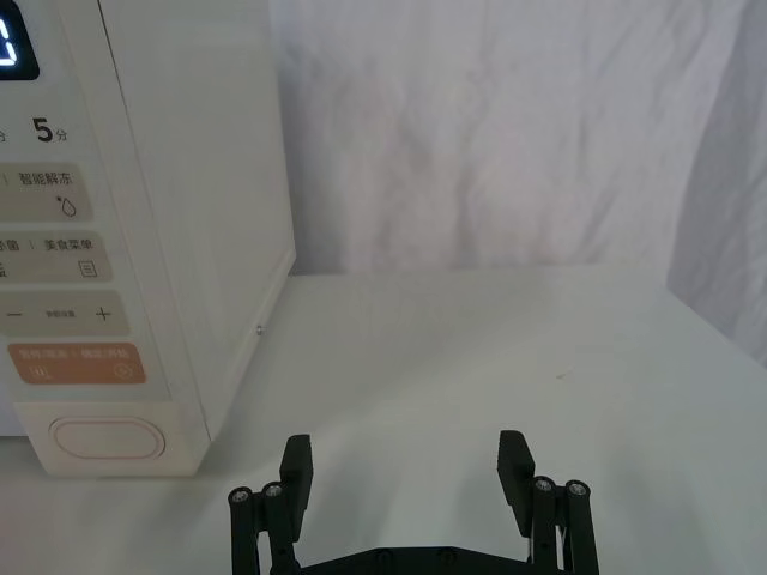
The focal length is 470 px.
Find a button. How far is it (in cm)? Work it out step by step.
Location: (109, 439)
Edges: (54, 439), (163, 439)
Apparent span = 163 - 54 = 109 px
Physical span ~ 5.6 cm
Distance from the camera = focal length * physical span / apparent span = 470 * 5.6 / 109 = 24.1 cm
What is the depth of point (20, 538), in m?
0.237
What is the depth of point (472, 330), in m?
0.410
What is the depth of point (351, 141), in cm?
50.2
